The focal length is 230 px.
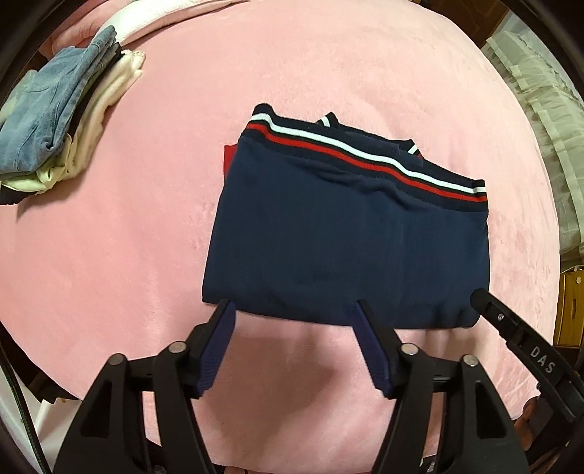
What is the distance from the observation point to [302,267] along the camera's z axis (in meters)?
0.190

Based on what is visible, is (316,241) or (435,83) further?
(435,83)

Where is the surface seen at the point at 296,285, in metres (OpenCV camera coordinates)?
(0.005, 0.033, 0.188)

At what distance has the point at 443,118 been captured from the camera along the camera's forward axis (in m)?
0.251

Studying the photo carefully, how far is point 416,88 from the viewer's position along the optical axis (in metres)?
0.260

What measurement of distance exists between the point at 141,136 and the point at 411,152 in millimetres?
347

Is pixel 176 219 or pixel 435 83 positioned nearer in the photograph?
pixel 176 219

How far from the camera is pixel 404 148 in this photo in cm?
22.9

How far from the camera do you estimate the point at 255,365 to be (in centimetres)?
18.3

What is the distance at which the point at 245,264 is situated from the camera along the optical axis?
0.599 feet

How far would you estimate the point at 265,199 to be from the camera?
0.189 meters

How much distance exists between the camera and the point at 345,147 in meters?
0.206

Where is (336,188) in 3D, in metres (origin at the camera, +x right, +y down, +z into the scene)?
(0.043, -0.055, 0.204)

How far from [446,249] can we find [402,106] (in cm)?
21.2

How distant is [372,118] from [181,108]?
252 mm

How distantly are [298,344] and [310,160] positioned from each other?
17.1cm

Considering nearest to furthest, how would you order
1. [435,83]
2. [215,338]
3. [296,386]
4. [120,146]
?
[215,338], [296,386], [120,146], [435,83]

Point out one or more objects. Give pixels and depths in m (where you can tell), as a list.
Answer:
- pink bed (145, 237): 0.200 m
- navy garment (328, 240): 0.196 m
- wooden cabinet (571, 309)
